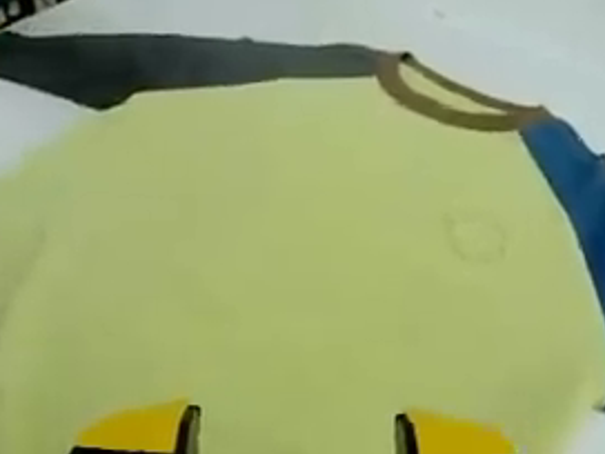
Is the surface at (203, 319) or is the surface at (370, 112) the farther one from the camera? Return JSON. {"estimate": "surface at (370, 112)"}
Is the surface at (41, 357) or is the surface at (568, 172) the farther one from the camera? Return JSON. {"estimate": "surface at (568, 172)"}
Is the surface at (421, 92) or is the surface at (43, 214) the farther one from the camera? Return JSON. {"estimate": "surface at (421, 92)"}
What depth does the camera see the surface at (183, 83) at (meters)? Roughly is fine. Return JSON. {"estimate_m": 0.35}
